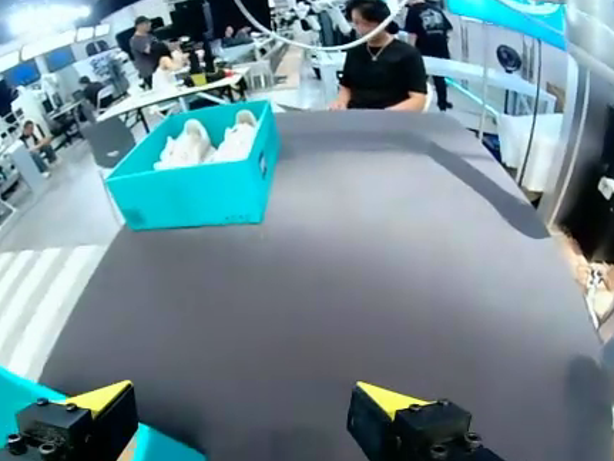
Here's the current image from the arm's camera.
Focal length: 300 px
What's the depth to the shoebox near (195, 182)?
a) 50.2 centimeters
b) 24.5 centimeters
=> a)
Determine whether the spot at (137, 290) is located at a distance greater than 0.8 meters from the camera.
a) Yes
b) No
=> b)
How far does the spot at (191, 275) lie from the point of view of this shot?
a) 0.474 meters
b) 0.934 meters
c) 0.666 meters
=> a)
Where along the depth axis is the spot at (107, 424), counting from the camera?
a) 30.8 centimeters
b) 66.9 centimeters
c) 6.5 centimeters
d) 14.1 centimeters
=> c)
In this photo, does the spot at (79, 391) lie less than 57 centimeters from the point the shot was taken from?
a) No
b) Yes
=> b)
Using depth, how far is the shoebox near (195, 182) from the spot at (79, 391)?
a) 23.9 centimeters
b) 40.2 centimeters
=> b)
